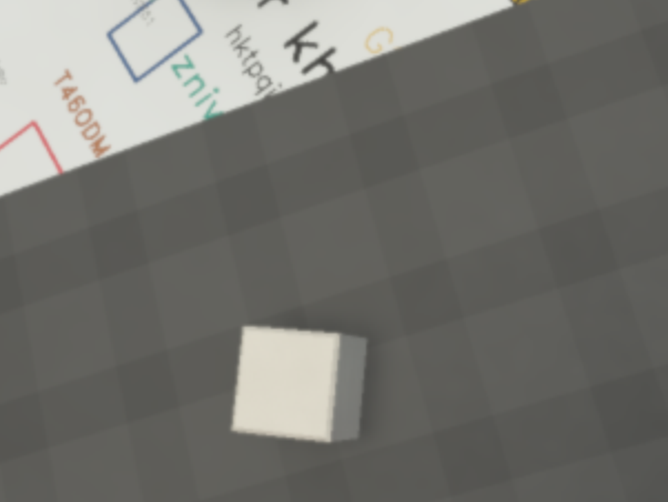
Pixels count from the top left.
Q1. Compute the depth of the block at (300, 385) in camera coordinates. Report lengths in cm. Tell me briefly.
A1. 35.6 cm, roughly.

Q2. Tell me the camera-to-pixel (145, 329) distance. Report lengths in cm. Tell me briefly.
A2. I'd estimate 41.6 cm.

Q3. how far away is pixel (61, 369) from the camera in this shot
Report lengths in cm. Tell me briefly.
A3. I'd estimate 42.5 cm.

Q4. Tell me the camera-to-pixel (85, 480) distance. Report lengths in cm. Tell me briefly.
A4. Somewhere near 41.5 cm.

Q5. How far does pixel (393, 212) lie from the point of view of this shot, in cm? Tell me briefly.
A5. I'd estimate 39.0 cm.

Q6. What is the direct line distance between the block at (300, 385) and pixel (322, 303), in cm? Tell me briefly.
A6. 4.6 cm

